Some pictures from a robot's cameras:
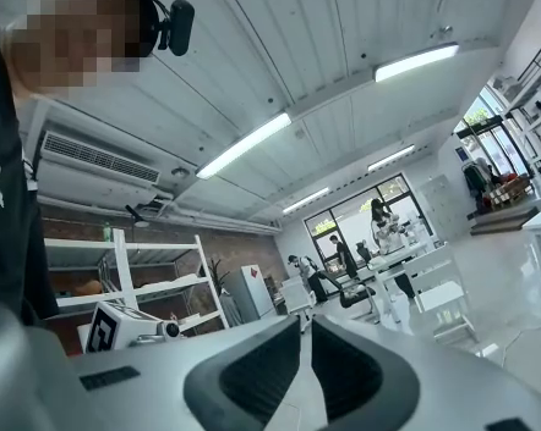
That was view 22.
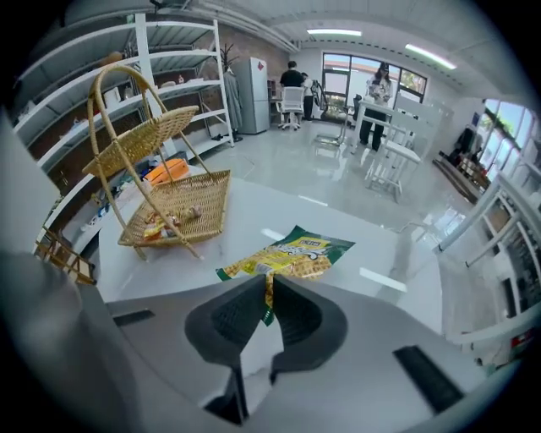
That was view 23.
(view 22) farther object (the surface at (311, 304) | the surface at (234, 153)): the surface at (311, 304)
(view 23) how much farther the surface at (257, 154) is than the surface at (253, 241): 5ft
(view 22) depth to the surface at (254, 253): 15ft
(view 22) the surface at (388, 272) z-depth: 7ft
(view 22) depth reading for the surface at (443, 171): 11ft
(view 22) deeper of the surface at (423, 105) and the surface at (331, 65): the surface at (423, 105)
